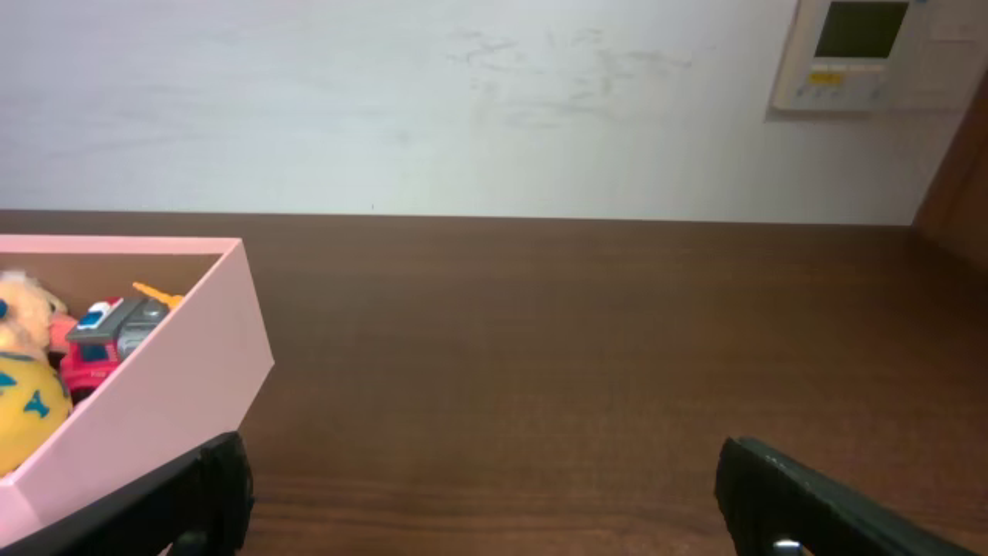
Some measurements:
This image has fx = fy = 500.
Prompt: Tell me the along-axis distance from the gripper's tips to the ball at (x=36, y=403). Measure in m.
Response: approx. 0.114m

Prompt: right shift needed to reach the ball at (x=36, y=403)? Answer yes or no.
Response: no

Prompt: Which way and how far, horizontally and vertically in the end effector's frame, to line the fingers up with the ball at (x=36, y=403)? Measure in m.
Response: 0.214m left / 0.081m down

